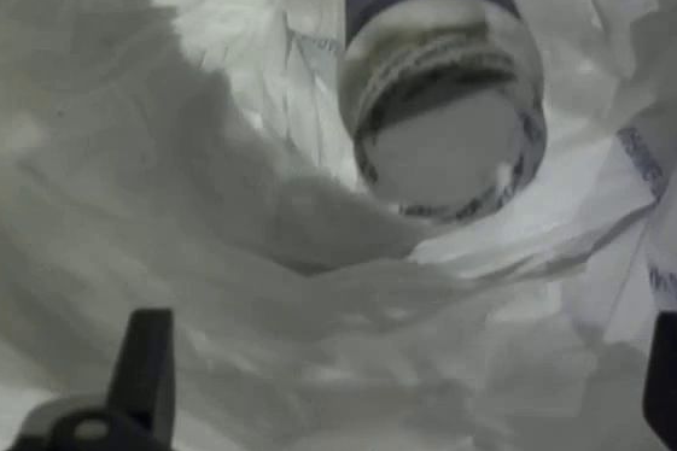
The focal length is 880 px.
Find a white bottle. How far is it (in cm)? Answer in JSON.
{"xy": [439, 83], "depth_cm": 17.6}
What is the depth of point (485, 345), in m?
0.275
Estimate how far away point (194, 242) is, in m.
0.297
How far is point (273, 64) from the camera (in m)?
0.258
